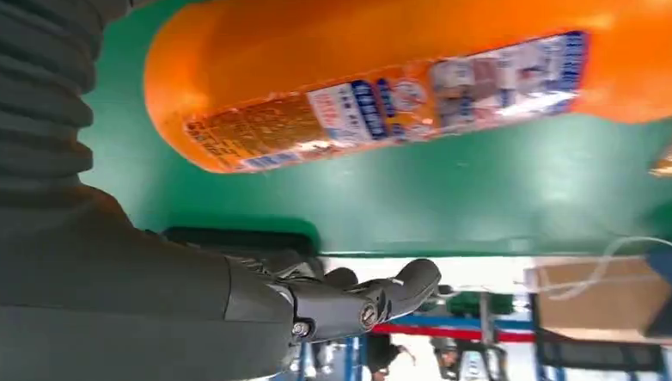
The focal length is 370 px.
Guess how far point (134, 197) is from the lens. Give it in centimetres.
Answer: Close to 47.8 cm.
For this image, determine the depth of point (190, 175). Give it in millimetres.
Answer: 396 mm or so.
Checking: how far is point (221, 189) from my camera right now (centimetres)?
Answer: 42.7 cm, roughly.
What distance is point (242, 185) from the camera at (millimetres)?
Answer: Somewhere near 414 mm.
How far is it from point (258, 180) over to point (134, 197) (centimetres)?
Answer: 19.3 cm
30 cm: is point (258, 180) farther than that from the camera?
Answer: yes
